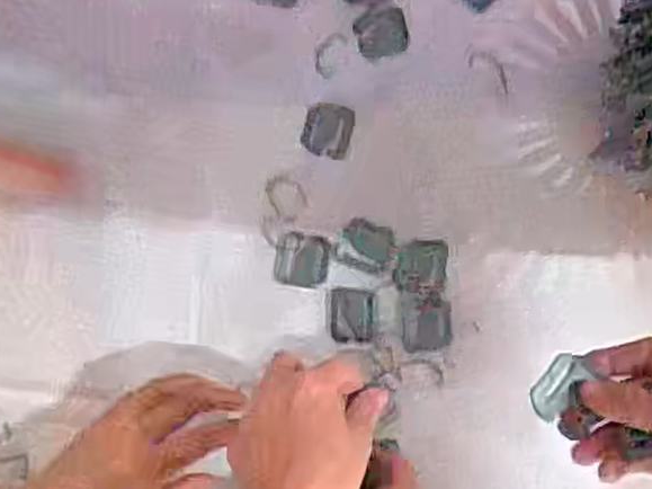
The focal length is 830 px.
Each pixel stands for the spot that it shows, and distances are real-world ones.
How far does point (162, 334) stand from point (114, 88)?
180 millimetres

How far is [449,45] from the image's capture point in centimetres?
61.3

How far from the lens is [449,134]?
60.2cm

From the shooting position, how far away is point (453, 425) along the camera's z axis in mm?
591

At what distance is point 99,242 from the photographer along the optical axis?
600 mm

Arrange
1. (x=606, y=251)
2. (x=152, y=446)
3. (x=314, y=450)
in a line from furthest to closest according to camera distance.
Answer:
1. (x=606, y=251)
2. (x=152, y=446)
3. (x=314, y=450)

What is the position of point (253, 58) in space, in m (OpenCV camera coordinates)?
(-0.053, -0.138, 0.620)

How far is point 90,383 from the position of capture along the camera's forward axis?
60.0 cm

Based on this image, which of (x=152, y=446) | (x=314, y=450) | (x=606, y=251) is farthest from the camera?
(x=606, y=251)

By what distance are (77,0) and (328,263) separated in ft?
0.886

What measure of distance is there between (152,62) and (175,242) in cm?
13.4

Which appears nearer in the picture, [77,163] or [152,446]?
[152,446]

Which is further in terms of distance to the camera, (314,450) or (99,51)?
(99,51)

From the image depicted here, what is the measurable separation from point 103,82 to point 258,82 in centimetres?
11.1

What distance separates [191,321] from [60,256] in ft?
0.341

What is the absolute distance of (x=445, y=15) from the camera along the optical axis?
2.027 ft

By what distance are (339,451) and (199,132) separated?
279 millimetres

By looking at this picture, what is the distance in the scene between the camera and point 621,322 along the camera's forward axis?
1.941 ft

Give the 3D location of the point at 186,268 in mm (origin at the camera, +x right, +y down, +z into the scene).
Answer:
(-101, 18, 607)

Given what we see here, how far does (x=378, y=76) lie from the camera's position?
614 mm

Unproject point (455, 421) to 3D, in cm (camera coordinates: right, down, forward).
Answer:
(9.3, 12.7, 59.1)

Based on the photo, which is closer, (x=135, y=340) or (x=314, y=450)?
(x=314, y=450)

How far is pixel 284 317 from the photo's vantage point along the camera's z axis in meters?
0.604
